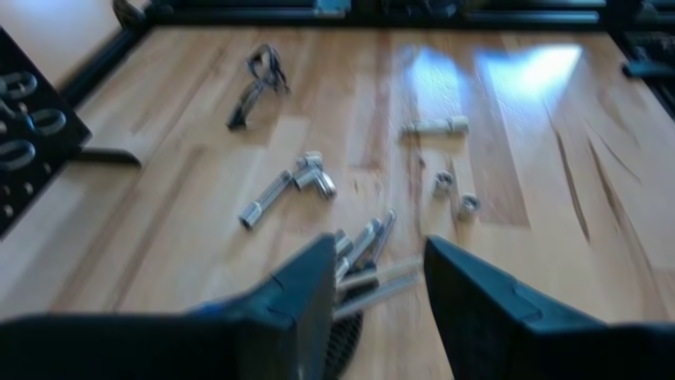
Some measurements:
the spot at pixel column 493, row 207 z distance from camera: 31.9 cm
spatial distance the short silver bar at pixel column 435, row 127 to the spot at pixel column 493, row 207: 11.3 cm
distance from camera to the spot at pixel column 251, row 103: 39.3 cm
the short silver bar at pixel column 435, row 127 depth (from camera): 38.0 cm
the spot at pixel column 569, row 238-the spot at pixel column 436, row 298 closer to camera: The spot at pixel column 436, row 298
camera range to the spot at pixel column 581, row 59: 46.7 cm
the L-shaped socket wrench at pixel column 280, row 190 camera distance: 33.3 cm
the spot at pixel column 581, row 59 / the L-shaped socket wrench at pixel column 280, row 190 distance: 45.2 cm
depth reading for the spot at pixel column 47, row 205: 34.4 cm
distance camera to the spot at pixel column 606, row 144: 36.4 cm
